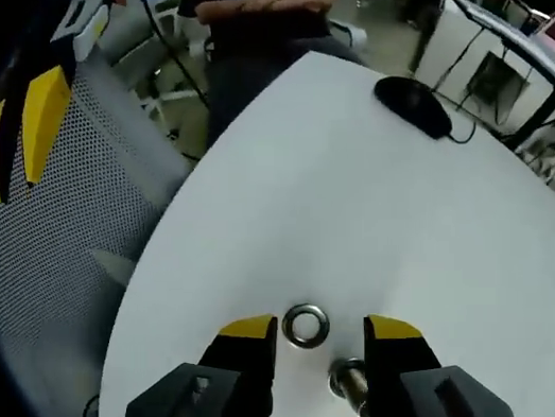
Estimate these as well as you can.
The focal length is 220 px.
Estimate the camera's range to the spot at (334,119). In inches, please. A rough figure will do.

approximately 9 inches

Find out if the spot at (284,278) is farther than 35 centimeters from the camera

no

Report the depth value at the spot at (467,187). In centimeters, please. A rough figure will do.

approximately 19 centimeters

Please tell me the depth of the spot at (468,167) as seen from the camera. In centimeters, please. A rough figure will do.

approximately 20 centimeters

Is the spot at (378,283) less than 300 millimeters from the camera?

yes

